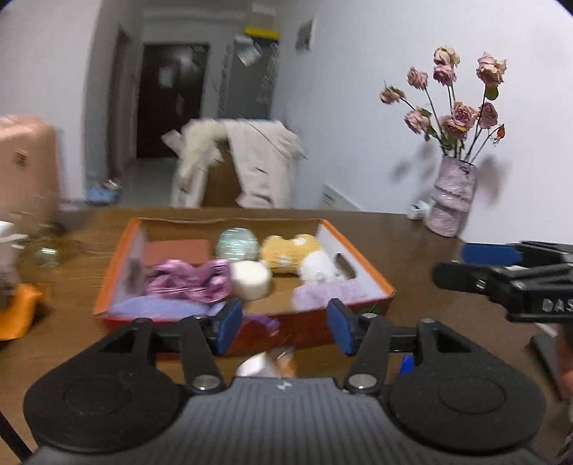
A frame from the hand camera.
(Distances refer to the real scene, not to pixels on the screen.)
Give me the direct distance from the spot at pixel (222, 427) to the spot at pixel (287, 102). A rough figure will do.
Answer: approximately 102 inches
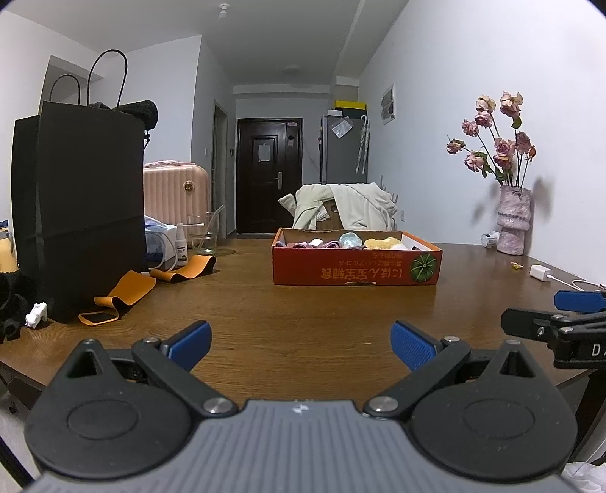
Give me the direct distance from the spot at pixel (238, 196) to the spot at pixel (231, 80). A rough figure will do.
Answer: approximately 82 inches
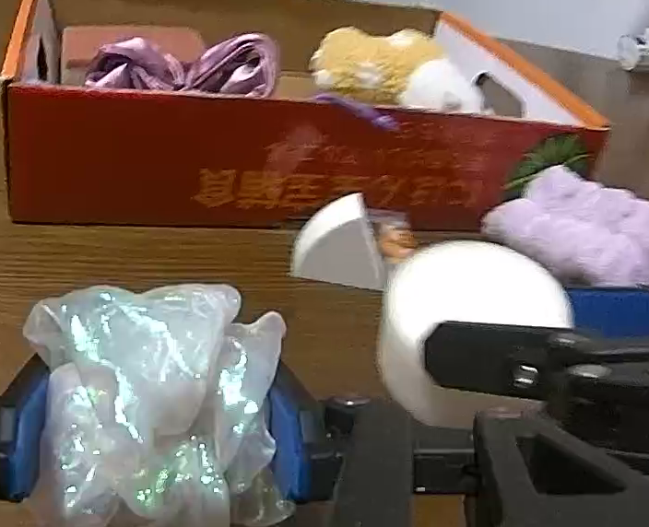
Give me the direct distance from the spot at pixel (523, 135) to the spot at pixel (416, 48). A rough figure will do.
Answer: approximately 6 inches
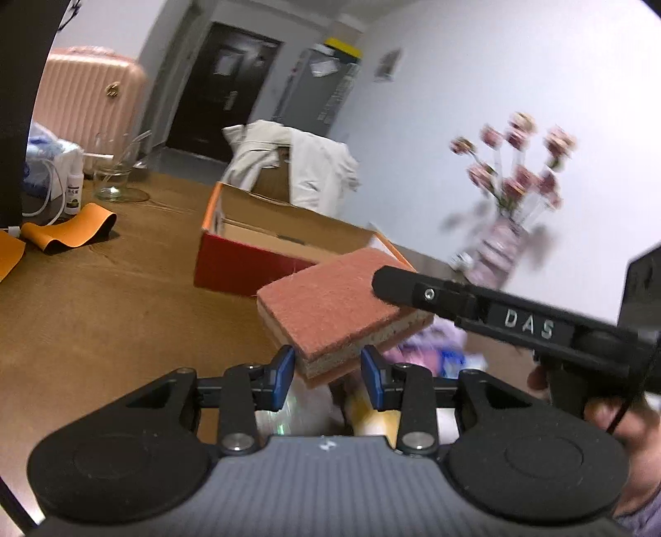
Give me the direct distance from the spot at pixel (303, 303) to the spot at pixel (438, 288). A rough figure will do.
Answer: approximately 3 inches
